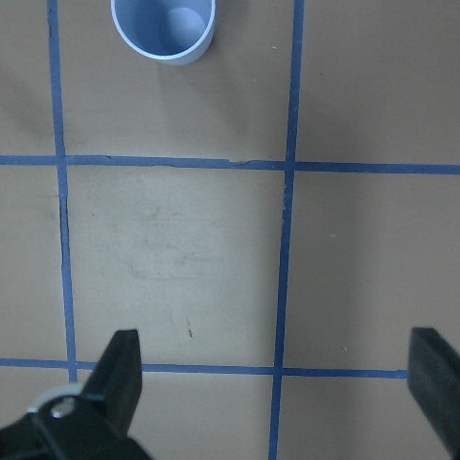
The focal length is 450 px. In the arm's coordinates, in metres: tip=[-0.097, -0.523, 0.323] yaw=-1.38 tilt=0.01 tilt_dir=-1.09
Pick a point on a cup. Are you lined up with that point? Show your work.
Cup: at (171, 33)
Going straight down, the gripper lands at: (256, 203)
Gap right in the image ≈ -0.081 m
Gap up in the image ≈ 0.169 m
Image right, in the arm's axes = (cos(yaw), sin(yaw)) = (cos(-1.38), sin(-1.38)) = (0.190, -0.982)
Image up, in the arm's axes = (-sin(yaw), cos(yaw)) = (0.982, 0.190)
Move = gap right · image right + gap up · image up = -0.081 · (0.190, -0.982) + 0.169 · (0.982, 0.190) = (0.151, 0.112) m
Target = tip + move = (-0.097, -0.523) + (0.151, 0.112) = (0.054, -0.411) m
Distance to move = √(0.151² + 0.112²) = 0.188 m
Lined up (within 0.02 m)? 0.188 ≥ 0.02, so no
